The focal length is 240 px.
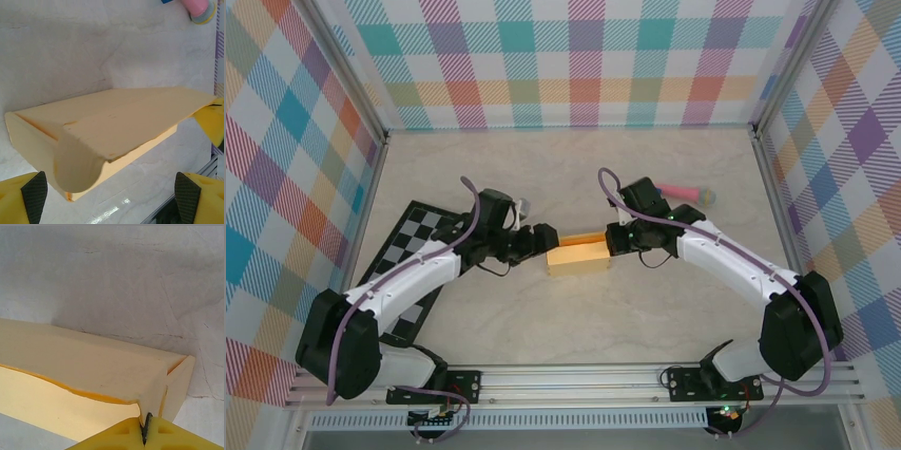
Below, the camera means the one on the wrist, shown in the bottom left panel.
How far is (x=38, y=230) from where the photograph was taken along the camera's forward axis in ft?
0.905

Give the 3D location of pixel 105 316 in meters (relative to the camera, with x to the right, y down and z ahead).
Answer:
(-0.006, -0.021, 0.239)

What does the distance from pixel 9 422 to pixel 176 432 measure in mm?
255

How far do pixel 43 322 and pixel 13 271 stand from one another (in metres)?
0.074

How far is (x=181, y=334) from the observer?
0.208 m

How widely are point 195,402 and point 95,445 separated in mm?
152

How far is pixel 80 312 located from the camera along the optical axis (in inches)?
9.85

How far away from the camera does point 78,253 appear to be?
254 millimetres

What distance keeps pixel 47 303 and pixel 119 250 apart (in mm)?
94

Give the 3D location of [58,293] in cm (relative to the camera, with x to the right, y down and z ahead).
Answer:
(-5.5, -4.6, 26.2)

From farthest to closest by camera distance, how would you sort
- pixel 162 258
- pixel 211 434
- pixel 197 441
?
pixel 162 258, pixel 211 434, pixel 197 441

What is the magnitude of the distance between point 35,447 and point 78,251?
0.693 ft

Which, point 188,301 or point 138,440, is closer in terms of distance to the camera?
point 138,440

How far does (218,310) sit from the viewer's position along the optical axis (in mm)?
195

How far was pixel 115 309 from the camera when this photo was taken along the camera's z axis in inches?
9.22

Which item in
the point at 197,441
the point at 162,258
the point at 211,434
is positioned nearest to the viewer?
the point at 197,441

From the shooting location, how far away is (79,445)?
0.232 ft

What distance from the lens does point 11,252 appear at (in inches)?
11.42

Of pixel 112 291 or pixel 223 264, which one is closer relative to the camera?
pixel 223 264

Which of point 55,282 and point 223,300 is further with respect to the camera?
point 55,282

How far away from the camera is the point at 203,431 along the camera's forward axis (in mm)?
196

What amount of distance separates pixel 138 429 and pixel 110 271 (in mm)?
186

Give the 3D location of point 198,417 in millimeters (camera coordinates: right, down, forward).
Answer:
(74, 68, 199)
